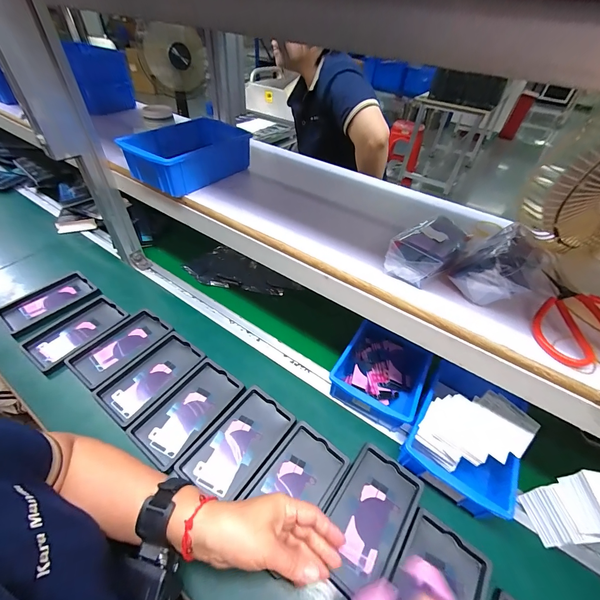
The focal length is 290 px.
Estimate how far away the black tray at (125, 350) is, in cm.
53.6
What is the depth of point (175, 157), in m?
0.498
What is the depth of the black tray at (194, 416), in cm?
46.3
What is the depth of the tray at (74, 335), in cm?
55.3
